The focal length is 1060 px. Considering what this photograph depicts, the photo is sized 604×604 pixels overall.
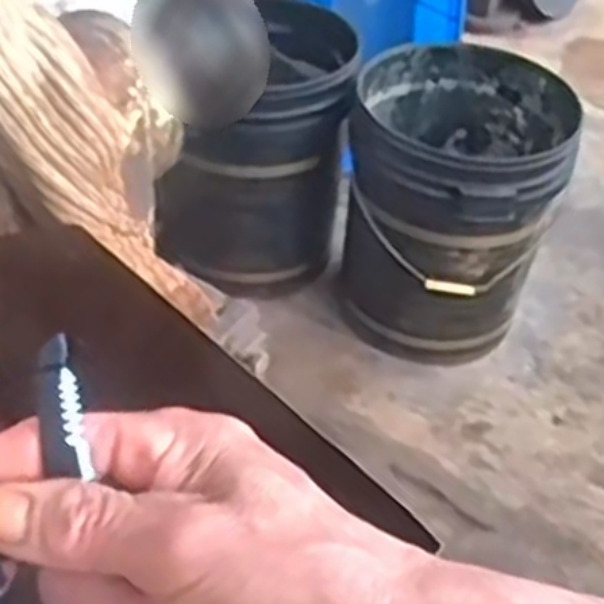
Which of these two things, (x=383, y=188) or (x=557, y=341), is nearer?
(x=383, y=188)

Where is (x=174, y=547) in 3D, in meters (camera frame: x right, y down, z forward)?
(-0.033, 0.063, 0.267)

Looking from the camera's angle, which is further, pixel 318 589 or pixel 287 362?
pixel 287 362

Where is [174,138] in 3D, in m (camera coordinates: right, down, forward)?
(-0.090, -0.115, 0.754)

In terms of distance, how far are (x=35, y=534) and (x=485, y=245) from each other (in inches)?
57.99

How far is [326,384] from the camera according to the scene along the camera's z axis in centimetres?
179.0

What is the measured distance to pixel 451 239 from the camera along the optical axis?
5.538 feet

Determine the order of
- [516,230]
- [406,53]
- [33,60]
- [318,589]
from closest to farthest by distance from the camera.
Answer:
[318,589] < [33,60] < [516,230] < [406,53]

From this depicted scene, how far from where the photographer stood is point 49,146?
556 mm

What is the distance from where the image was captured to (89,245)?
0.527 meters

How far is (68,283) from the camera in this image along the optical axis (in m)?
0.555

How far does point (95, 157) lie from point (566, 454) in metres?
1.346

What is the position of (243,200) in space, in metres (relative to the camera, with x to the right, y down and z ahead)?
(-0.101, -0.175, 1.852)

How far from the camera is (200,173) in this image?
1.800m

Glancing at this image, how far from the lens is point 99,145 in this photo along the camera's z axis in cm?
56.3

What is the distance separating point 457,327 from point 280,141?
0.430 m

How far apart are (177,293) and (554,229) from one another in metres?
1.706

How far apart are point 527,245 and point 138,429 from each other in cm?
149.9

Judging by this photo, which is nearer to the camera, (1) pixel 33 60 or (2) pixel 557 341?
(1) pixel 33 60

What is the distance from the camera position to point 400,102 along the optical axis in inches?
76.88

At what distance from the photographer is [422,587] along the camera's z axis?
0.891ft

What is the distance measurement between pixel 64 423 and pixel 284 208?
5.207ft

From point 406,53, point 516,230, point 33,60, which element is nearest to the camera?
point 33,60
